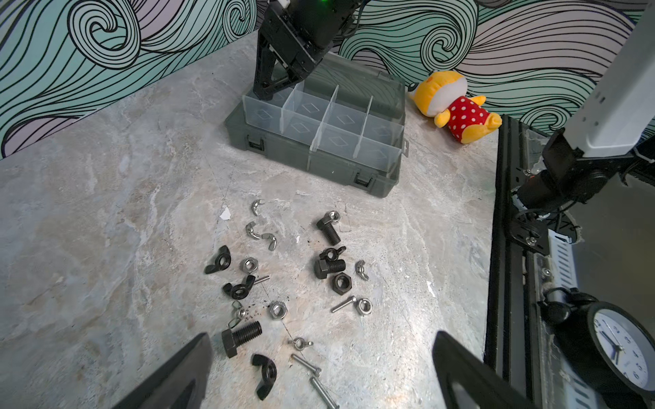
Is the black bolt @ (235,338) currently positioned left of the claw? yep
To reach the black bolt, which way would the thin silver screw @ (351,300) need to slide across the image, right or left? left
